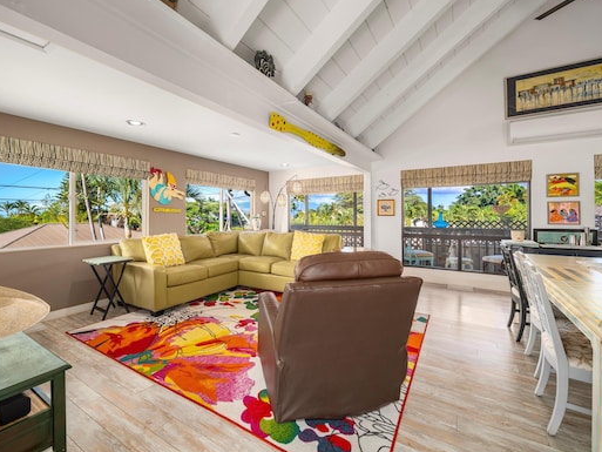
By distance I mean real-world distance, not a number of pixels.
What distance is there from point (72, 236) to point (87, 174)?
858 mm

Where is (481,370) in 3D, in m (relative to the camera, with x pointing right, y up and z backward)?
(1.42, -1.14, -2.30)

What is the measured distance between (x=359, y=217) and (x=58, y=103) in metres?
5.20

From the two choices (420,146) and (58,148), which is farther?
(420,146)

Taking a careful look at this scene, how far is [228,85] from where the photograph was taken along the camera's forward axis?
2429 mm

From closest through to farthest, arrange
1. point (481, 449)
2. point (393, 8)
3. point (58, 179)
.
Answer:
point (481, 449), point (393, 8), point (58, 179)

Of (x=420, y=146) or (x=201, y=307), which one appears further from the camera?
(x=420, y=146)

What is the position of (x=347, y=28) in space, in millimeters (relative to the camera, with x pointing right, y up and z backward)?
(405, 1721, -2502)

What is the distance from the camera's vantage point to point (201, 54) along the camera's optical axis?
6.94 ft

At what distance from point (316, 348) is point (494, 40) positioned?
523 centimetres

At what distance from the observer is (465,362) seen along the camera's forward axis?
2432 millimetres

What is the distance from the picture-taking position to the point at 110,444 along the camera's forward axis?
1532 millimetres

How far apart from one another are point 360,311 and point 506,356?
6.29 feet

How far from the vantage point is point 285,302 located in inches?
55.0

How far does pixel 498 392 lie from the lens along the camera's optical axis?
202 cm

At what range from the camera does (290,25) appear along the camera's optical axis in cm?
255

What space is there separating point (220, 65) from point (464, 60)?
4067 mm

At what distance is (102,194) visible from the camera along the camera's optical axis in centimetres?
408

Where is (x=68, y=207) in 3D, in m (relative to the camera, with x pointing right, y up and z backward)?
(-3.10, 0.25, -3.74)

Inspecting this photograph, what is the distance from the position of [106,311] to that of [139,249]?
2.82 feet

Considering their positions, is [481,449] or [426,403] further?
[426,403]

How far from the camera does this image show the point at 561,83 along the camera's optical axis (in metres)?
4.10

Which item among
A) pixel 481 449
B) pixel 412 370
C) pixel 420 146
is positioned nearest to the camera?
pixel 481 449
